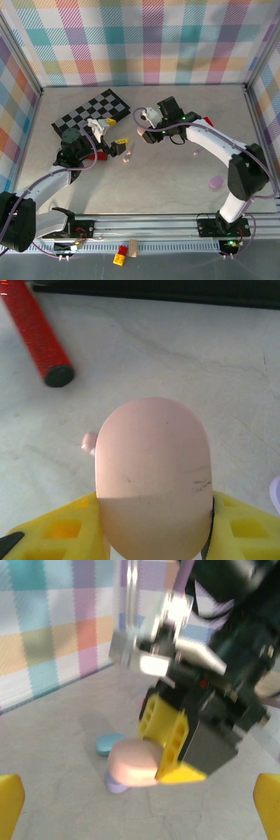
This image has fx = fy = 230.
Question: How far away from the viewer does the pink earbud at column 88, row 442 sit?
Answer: 25.3 centimeters

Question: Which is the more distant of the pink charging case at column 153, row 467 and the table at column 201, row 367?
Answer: the table

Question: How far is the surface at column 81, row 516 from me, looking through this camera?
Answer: 7.3 centimeters

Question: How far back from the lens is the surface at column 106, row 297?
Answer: 31.4 centimeters

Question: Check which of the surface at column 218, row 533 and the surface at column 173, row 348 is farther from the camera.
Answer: the surface at column 173, row 348

